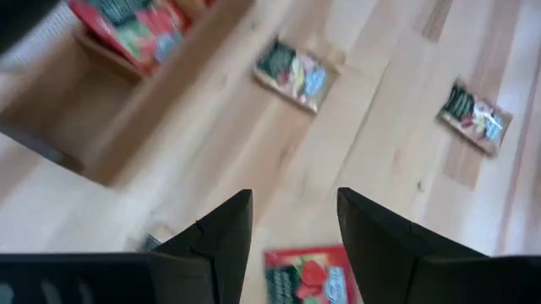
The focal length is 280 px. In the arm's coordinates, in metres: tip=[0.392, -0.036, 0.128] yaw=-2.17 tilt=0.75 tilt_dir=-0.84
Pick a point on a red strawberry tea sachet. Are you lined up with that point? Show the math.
Red strawberry tea sachet: pixel (308, 274)
Where the gripper would land if lowered straight down: (252, 233)
Gap right in the image ≈ 0.047 m
Gap up in the image ≈ -0.031 m
Image right, in the arm's axes = (cos(yaw), sin(yaw)) = (cos(-2.17), sin(-2.17)) = (-0.564, -0.826)
Image up, in the arm's axes = (-sin(yaw), cos(yaw)) = (0.826, -0.564)
Move = gap right × image right + gap up × image up = 0.047 × (-0.564, -0.826) + (-0.031) × (0.826, -0.564) = (-0.052, -0.021) m
Target = tip + move = (0.392, -0.036) + (-0.052, -0.021) = (0.340, -0.057) m
Distance to move = √((-0.052)² + (-0.021)²) = 0.056 m
Lined up (within 0.02 m)? 0.056 ≥ 0.02, so no
